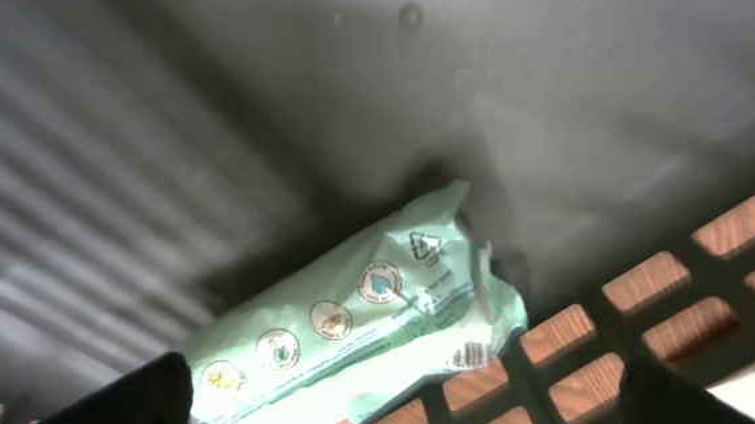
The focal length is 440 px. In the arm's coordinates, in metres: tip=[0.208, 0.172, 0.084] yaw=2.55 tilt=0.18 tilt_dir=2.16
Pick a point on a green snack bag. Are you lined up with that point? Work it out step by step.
Green snack bag: at (396, 312)
Where the gripper would land: (377, 279)
Offset right in the image ≈ 0.005 m
Offset up in the image ≈ -0.009 m
Image right, in the arm's axes = (cos(yaw), sin(yaw)) = (cos(2.55), sin(2.55)) = (-0.830, 0.558)
Image up, in the arm's axes = (-sin(yaw), cos(yaw)) = (-0.558, -0.830)
Move = offset right × image right + offset up × image up = 0.005 × (-0.830, 0.558) + (-0.009) × (-0.558, -0.830) = (0.001, 0.010) m
Goal = tip + move = (0.208, 0.172) + (0.001, 0.010) = (0.209, 0.182) m
Length of the move = √(0.001² + 0.010²) = 0.010 m
Lined up (within 0.02 m)? 0.010 < 0.02, so yes
